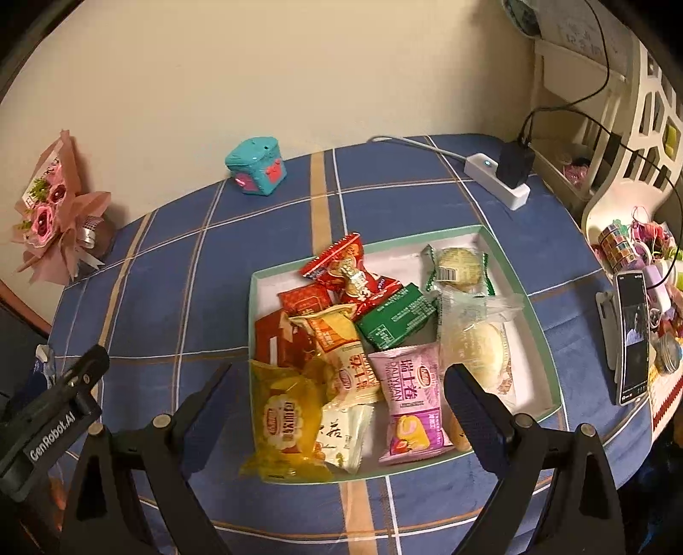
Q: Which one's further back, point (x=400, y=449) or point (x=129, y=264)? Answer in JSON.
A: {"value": "point (x=129, y=264)"}
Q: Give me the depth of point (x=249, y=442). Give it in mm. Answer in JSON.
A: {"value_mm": 229}
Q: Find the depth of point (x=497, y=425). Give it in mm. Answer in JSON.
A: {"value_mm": 63}
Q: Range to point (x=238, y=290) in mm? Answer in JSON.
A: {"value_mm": 327}
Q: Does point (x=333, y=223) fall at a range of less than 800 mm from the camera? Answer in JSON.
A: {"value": true}
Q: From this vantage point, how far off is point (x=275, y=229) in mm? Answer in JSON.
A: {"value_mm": 371}
